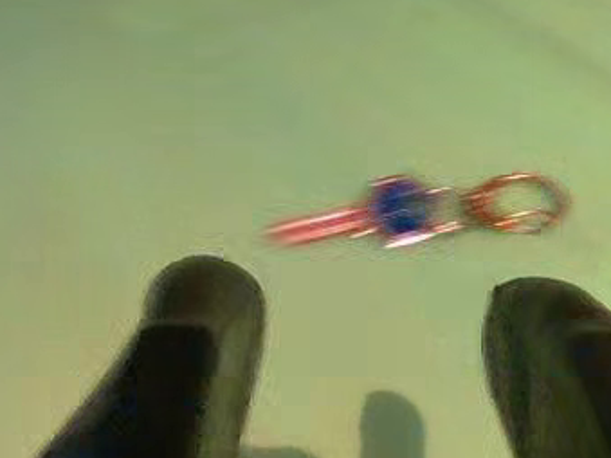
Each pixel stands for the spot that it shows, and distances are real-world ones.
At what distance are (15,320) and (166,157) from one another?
2.82 inches

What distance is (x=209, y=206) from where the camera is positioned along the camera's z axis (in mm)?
225

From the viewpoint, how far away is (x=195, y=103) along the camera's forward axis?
0.26 meters

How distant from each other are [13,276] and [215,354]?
15.4cm

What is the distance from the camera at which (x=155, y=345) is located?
0.08 m

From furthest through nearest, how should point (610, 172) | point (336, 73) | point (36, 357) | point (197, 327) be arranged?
point (336, 73), point (610, 172), point (36, 357), point (197, 327)

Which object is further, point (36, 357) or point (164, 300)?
point (36, 357)

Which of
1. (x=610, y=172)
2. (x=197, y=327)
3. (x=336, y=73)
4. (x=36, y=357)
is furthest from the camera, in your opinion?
(x=336, y=73)

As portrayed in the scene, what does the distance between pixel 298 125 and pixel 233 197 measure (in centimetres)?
3.9

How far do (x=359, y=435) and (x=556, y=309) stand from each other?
0.10 metres

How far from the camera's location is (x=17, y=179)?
9.31 inches

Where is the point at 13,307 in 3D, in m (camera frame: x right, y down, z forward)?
(-0.080, 0.022, 0.202)

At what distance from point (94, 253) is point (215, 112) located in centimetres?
6.9

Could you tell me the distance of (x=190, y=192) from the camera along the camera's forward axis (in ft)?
0.75

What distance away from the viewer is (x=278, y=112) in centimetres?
25.3

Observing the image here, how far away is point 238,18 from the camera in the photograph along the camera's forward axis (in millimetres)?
293

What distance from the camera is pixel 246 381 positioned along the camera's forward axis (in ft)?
0.31

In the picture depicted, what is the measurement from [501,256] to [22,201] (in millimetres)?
148

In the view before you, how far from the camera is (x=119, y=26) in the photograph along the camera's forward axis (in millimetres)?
293

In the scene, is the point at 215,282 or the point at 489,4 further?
the point at 489,4

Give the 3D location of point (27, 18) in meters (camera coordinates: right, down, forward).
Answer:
(-0.113, -0.086, 0.300)

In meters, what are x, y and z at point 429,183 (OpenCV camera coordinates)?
(0.040, -0.014, 0.228)

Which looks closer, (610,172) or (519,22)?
(610,172)
